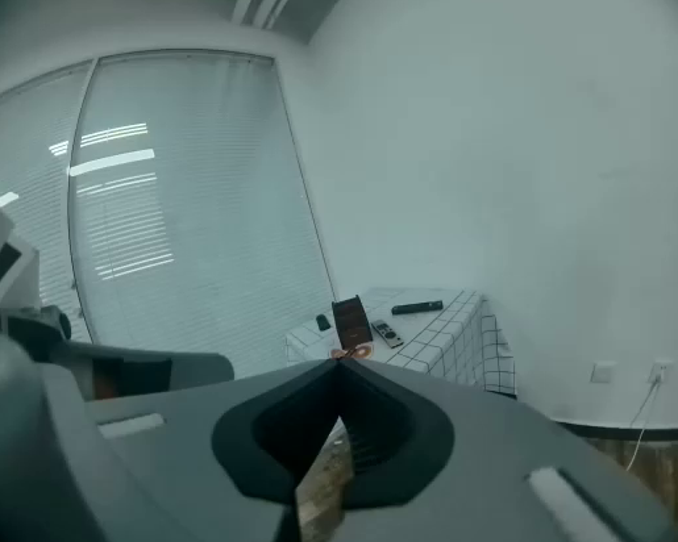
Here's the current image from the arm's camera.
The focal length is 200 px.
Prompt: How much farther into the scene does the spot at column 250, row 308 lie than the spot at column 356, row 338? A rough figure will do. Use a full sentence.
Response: How much farther the spot at column 250, row 308 is than the spot at column 356, row 338 from the camera: 8 inches.

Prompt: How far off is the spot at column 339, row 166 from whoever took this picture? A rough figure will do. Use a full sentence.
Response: The spot at column 339, row 166 has a depth from the camera of 44 inches.

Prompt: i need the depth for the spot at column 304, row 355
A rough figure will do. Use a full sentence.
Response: The distance from the camera to the spot at column 304, row 355 is 28 inches.

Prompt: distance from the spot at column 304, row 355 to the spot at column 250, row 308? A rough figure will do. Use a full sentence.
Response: As the crow flies, the spot at column 304, row 355 to the spot at column 250, row 308 is 13 inches.

